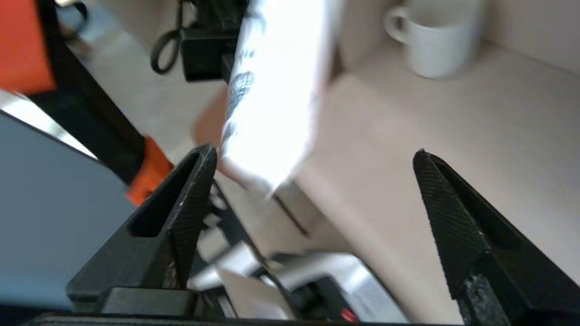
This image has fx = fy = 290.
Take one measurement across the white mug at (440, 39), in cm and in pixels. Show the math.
Real size ≈ 12.1 cm
Opposite edges: (395, 39), (479, 39)
Size in the image = 479 − 395 = 84 px
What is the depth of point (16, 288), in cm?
75.2
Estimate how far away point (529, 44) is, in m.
0.39
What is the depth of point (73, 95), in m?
0.34
